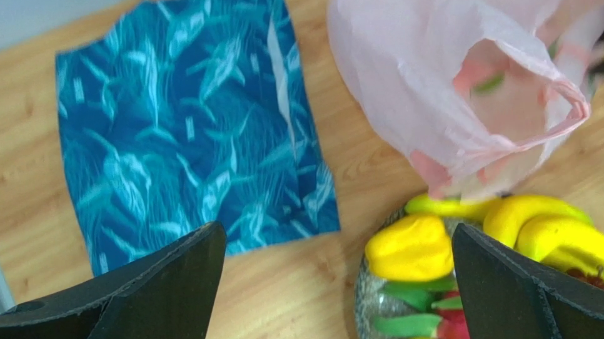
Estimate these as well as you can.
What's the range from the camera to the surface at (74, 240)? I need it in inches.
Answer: ~19.1 inches
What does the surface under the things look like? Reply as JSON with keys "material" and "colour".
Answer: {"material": "wood", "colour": "light brown"}
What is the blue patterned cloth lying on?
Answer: The blue patterned cloth is lying on the table.
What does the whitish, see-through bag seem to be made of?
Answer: Thin plastic
